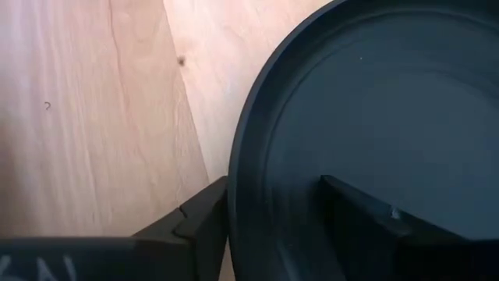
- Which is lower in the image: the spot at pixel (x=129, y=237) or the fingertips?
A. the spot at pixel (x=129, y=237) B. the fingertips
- A. the spot at pixel (x=129, y=237)
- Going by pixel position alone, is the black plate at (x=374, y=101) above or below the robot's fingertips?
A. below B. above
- B. above
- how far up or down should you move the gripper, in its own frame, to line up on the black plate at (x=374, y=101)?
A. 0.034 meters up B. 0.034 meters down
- A. 0.034 meters up
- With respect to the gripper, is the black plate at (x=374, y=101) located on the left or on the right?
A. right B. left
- A. right
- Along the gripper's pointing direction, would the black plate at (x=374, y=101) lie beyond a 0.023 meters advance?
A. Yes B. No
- B. No
